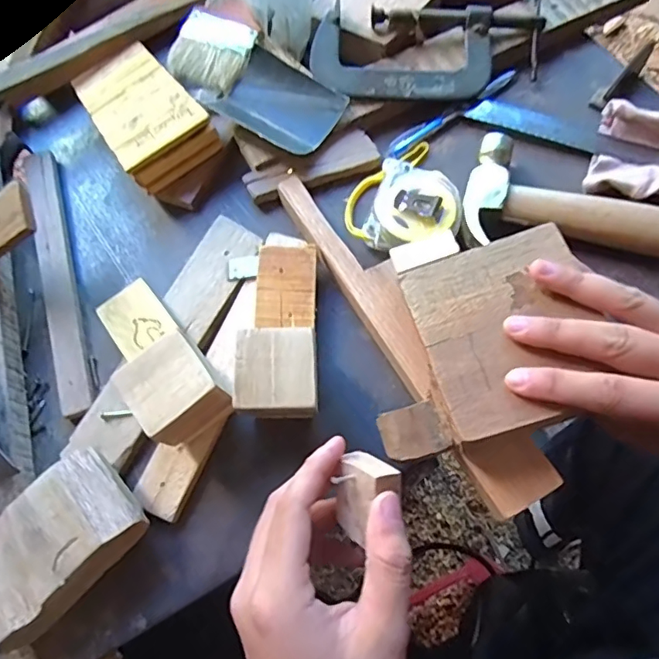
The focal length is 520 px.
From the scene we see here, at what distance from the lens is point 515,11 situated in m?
0.45

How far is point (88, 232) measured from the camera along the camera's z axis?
42.4 cm

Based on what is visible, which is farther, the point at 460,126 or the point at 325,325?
the point at 460,126

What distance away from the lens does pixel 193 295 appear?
0.38m

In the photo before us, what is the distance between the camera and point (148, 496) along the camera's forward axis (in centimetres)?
32.6

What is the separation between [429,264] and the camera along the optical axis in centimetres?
32.1

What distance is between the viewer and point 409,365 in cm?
33.1

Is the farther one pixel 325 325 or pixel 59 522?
pixel 325 325

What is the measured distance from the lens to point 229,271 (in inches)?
15.18

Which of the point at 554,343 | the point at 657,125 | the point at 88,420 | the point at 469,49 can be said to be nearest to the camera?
the point at 554,343

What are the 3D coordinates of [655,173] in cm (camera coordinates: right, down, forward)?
(23.6, -11.3, 37.4)

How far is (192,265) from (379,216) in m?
0.15

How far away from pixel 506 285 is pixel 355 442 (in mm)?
135

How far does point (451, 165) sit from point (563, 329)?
19.7 centimetres

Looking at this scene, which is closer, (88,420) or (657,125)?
(88,420)

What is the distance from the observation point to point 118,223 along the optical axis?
0.43 metres

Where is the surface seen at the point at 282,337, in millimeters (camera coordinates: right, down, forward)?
(-28, 5, 312)

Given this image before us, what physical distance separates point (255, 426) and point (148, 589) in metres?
0.12

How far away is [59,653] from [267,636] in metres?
0.17

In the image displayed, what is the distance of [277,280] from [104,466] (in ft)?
0.53

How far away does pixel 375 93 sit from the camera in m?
0.42

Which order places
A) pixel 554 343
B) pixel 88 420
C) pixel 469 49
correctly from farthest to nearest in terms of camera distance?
pixel 469 49, pixel 88 420, pixel 554 343

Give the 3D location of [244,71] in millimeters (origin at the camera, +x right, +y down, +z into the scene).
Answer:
(-73, -221, 441)
